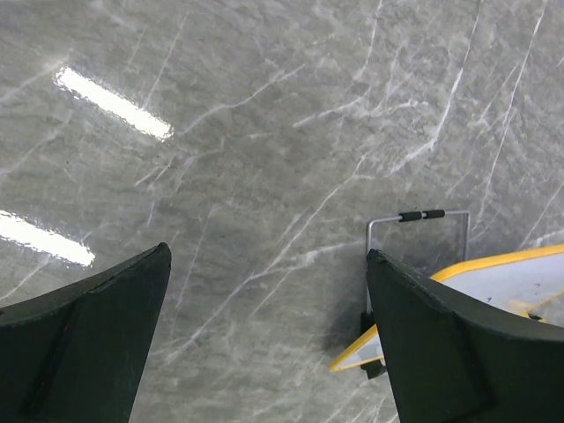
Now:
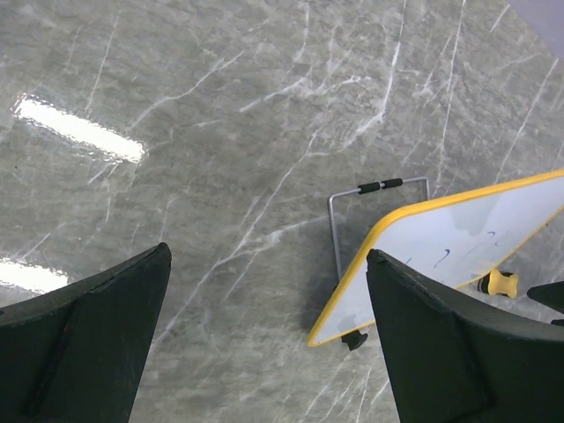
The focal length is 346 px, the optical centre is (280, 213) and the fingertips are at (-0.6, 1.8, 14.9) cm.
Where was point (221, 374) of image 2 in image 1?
[239, 388]
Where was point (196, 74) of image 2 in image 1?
[254, 84]
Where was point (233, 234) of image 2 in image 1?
[270, 250]
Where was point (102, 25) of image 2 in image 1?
[169, 25]
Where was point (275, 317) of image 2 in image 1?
[298, 337]
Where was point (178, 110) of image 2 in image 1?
[232, 119]
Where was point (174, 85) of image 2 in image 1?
[231, 93]
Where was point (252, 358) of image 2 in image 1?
[271, 375]
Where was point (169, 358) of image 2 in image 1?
[191, 366]
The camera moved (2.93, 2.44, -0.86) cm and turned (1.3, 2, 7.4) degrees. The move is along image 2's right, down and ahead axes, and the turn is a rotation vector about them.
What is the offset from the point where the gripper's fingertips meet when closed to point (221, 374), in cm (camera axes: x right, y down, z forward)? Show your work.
In image 1: (239, 388)
Lens distortion: small
Corrected for the turn = (239, 388) rotated by (-1.3, -2, -7.4) degrees = (250, 403)
Disparity in x = 250 - 221 = 29 px
Pixels from centre = 250 - 280 = -30 px
Depth = (focal length * move right - pixels from centre * move ahead) / disparity = (346 * 2.93 - (-30) * (-0.86)) / 29 = (1013.78 - 25.8) / 29 = 987.98 / 29 = 34.1 cm
Right of the camera = (x - centre x) * depth / focal length = (221 - 280) * 34.1 / 346 = -5.8 cm
Down from the camera = (y - centre y) * depth / focal length = (374 - 213) * 34.1 / 346 = 15.9 cm
Offset = (right, down, depth) - fingertips = (-5.8, 15.9, 34.1) - (-0.6, 1.8, 14.9) = (-5.2, 14.1, 19.2) cm
Would closing now pinch that exact spot? no
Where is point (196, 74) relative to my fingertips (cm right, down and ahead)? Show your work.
In image 1: (254, 84)
Lens distortion: small
Corrected for the turn = (254, 84) rotated by (-1.3, -2, -7.4) degrees = (226, 98)
Disparity in x = 226 - 196 = 30 px
Pixels from centre = 226 - 280 = -54 px
Depth = (focal length * move right - pixels from centre * move ahead) / disparity = (346 * 2.93 - (-54) * (-0.86)) / 30 = (1013.78 - 46.44) / 30 = 967.34 / 30 = 32.2 cm
Right of the camera = (x - centre x) * depth / focal length = (196 - 280) * 32.2 / 346 = -7.8 cm
Down from the camera = (y - centre y) * depth / focal length = (74 - 213) * 32.2 / 346 = -12.9 cm
Offset = (right, down, depth) - fingertips = (-7.8, -12.9, 32.2) - (-0.6, 1.8, 14.9) = (-7.2, -14.7, 17.3) cm
Would closing now pinch that exact spot? no
